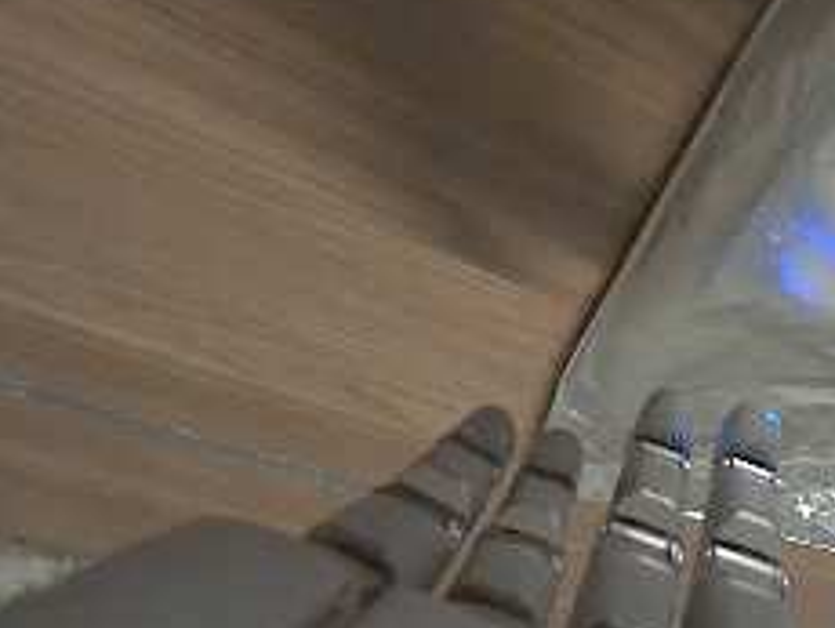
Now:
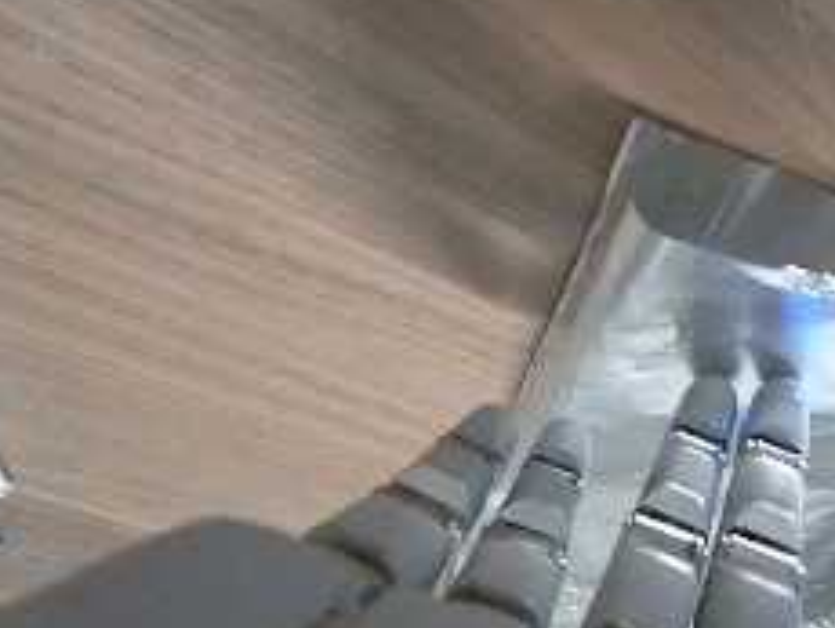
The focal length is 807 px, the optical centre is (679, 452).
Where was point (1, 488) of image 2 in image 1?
out of view
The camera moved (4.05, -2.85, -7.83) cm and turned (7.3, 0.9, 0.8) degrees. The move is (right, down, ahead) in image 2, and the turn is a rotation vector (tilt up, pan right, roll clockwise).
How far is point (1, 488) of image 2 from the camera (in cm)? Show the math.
Match in image 1: out of view, so can't triangulate
Estimated depth ≈ 33.0 cm
